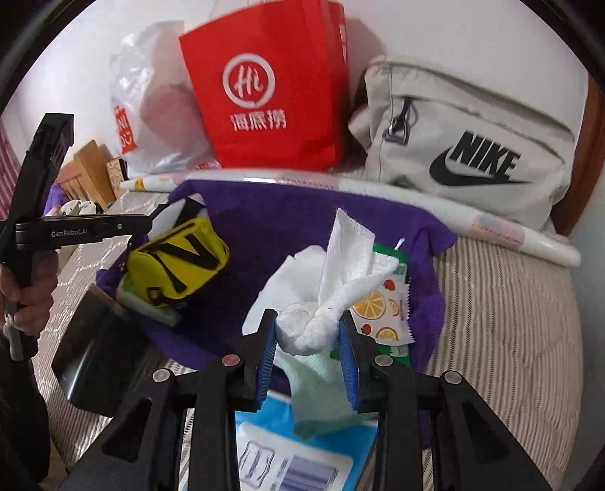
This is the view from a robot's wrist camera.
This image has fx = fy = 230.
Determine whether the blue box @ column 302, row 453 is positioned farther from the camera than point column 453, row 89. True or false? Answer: false
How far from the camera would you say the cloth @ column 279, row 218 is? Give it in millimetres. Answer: 276 millimetres.
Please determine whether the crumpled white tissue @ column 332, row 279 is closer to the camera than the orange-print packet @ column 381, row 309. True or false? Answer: true
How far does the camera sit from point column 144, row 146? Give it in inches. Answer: Estimated at 12 inches.
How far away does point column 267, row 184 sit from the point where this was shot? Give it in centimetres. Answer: About 28 centimetres from the camera.
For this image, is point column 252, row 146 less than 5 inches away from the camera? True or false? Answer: false
